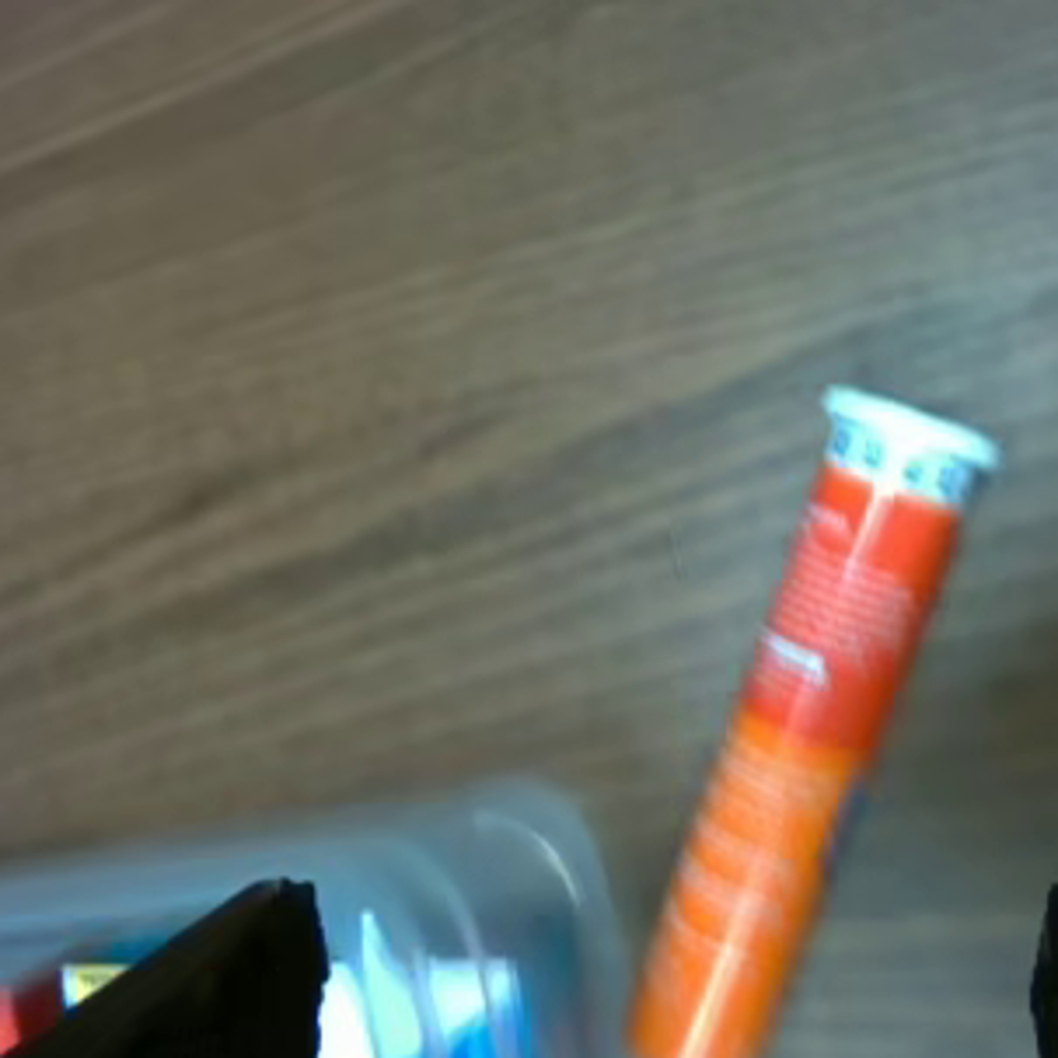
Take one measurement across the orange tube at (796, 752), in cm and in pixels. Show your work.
Real size ≈ 2.6 cm
Edge pixels: (729, 730), (864, 775)
Size in pixels = √((864 − 729)² + (775 − 730)²) = 142 px
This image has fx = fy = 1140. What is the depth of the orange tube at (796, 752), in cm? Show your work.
Distance from the camera = focal length × real size ÷ size in pixels = 1140 × 2.6 ÷ 142 = 20.9 cm
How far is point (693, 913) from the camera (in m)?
0.216
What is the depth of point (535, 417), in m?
0.253
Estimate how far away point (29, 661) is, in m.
0.297
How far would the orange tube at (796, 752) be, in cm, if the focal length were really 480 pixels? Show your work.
Distance from the camera = focal length × real size ÷ size in pixels = 480 × 2.6 ÷ 142 = 8.8 cm
